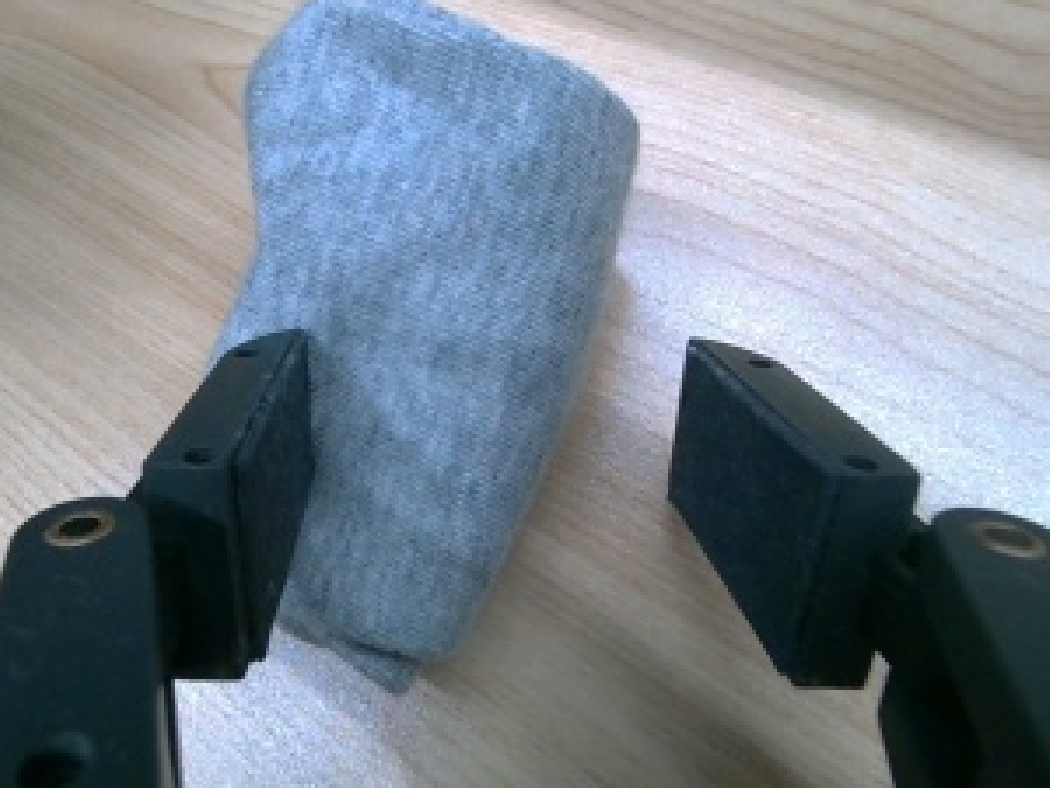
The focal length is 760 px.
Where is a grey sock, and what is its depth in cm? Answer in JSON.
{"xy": [439, 281], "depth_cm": 8.7}
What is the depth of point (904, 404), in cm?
10.8
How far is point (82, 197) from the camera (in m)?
0.16
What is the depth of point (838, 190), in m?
0.12
